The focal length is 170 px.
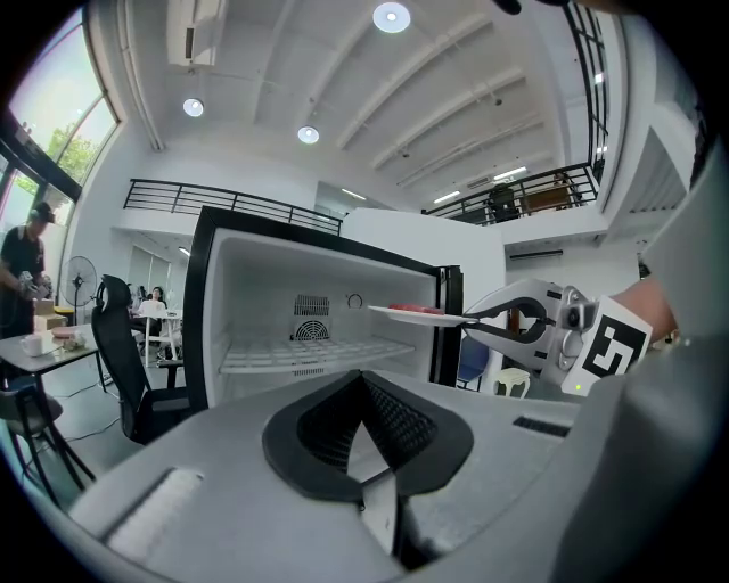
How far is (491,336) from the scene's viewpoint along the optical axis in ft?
0.517

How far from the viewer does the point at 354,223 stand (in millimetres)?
4341

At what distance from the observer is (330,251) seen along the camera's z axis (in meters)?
0.212

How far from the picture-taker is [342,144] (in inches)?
170.78

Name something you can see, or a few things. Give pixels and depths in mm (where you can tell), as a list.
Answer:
- wire shelf [308,354]
- plate [416,314]: 193 mm

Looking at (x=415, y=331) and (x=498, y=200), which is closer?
(x=415, y=331)

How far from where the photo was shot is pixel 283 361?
0.752 feet

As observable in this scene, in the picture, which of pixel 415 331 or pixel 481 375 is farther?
pixel 481 375

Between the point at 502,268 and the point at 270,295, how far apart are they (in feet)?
7.428

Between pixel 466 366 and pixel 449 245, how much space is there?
1612 mm

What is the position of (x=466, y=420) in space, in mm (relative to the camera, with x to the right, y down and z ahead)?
(40, 51, 50)

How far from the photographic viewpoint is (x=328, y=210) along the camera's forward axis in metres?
5.001

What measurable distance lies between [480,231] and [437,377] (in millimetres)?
2270

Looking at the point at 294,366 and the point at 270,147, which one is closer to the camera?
the point at 294,366

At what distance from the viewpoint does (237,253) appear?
0.594ft

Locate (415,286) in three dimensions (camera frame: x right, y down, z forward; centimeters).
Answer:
(11.7, -0.4, 36.8)

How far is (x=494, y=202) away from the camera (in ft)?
10.492

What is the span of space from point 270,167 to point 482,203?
551.7 cm
